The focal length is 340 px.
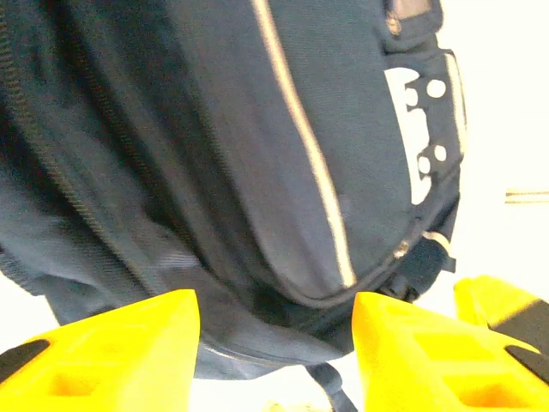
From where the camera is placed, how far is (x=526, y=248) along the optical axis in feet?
2.44

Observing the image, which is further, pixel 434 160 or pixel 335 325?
pixel 434 160

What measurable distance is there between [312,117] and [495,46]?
49.2 centimetres

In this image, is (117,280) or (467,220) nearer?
(117,280)

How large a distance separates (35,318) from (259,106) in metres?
0.15

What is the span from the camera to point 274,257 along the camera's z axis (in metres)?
0.17

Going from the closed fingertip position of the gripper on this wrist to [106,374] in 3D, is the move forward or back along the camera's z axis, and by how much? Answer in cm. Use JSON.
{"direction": "back", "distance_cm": 3.7}

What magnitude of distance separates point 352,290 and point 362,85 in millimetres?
133

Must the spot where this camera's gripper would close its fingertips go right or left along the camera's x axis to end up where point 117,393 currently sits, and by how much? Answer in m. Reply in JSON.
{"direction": "left", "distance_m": 0.025}

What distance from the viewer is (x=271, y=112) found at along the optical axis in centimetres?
16.3

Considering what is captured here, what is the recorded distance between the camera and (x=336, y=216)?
19.2 centimetres

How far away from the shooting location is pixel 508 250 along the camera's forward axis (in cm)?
76.7

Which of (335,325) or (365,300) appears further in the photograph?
(335,325)

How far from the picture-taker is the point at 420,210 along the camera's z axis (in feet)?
0.94

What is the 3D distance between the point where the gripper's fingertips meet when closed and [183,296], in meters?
0.03

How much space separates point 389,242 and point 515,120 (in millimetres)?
557

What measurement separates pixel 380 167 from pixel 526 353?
18.2 centimetres

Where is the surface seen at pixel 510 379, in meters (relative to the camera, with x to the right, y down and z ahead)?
(0.040, 0.029, 0.055)

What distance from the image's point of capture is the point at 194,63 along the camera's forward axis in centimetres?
13.6

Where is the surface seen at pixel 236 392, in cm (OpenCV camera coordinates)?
(-2.7, 13.6, 24.0)

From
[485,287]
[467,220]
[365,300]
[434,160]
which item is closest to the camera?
[365,300]

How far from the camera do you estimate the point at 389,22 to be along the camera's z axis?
0.865ft

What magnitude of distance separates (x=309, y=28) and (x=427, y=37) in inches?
7.84

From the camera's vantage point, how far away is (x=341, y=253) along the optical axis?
19.7 centimetres

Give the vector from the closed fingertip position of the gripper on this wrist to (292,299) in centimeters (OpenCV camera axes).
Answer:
(1.0, 2.3, 9.0)

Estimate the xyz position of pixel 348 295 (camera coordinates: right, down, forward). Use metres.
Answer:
(0.045, 0.055, 0.201)

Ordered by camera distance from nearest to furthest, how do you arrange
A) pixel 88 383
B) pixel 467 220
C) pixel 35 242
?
pixel 88 383 < pixel 35 242 < pixel 467 220
